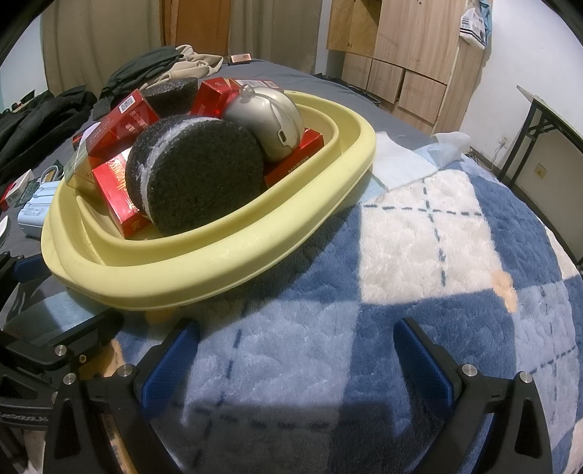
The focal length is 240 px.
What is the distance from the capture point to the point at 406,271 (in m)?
0.13

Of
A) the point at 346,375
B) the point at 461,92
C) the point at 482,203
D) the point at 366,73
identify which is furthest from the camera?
the point at 366,73

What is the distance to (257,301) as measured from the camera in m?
0.12

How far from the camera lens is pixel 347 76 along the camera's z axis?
1.83 m

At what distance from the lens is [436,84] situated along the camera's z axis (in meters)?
1.19

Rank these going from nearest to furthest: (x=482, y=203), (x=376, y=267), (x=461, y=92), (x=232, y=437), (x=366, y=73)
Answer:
(x=232, y=437) → (x=376, y=267) → (x=482, y=203) → (x=461, y=92) → (x=366, y=73)

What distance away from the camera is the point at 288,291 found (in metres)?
0.12

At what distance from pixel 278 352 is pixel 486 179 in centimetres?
27.0

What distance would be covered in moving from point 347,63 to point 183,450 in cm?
245.4

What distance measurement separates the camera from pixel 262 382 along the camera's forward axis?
9.4 cm

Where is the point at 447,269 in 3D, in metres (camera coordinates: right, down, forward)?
(0.100, 0.019, 0.129)

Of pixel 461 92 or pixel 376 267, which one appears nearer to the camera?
pixel 376 267

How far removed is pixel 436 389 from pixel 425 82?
74.24 inches

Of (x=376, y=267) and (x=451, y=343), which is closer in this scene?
(x=451, y=343)

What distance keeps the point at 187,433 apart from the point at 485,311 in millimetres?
175

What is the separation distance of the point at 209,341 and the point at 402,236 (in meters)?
0.13

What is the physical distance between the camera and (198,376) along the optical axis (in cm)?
9.3

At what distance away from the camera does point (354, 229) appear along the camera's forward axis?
0.15m

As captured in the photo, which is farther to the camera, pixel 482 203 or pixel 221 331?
pixel 482 203

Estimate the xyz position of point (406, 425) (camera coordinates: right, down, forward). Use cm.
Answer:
(5.2, 8.3, 7.4)

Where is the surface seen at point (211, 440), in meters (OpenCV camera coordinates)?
(-0.036, 0.088, 0.073)

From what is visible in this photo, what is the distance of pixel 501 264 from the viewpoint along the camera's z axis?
127 mm

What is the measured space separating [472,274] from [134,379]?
0.618 ft
